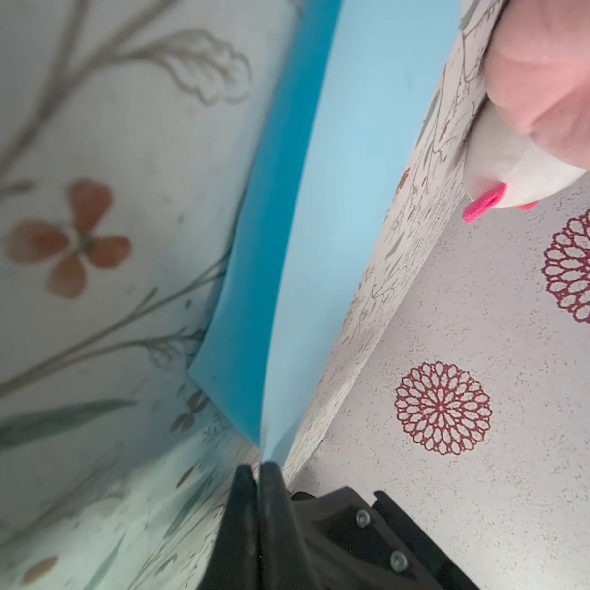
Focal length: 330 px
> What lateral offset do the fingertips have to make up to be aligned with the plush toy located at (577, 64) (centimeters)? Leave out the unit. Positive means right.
+14.1
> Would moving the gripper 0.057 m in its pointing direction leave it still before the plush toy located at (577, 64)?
yes
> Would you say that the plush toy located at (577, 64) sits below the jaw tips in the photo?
no
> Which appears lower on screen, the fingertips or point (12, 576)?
point (12, 576)
